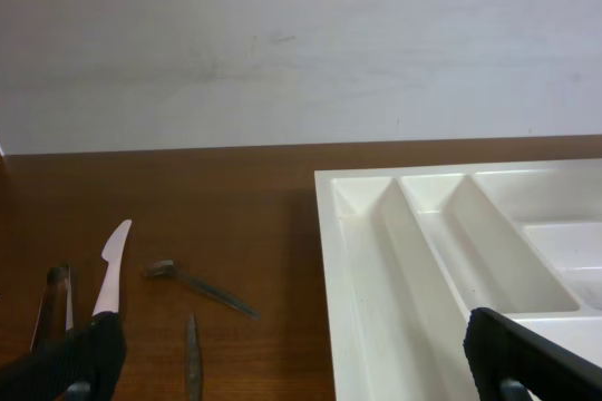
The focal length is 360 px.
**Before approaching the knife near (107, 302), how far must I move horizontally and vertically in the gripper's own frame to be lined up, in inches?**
You'd move 6.8 inches left and 6.1 inches down.

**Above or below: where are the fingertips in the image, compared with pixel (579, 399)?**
In the image, the fingertips are above pixel (579, 399).

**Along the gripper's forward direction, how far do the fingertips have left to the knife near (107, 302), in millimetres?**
182 millimetres in the pointing direction.

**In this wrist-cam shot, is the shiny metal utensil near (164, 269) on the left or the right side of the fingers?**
Pretty sure it's left.

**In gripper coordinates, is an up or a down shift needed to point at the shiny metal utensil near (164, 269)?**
The gripper should go down.

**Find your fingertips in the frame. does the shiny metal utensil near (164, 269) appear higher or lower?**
In the frame, the shiny metal utensil near (164, 269) appears higher than the fingertips.

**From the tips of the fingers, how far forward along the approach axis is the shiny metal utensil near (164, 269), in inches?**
Something like 8.8 inches.

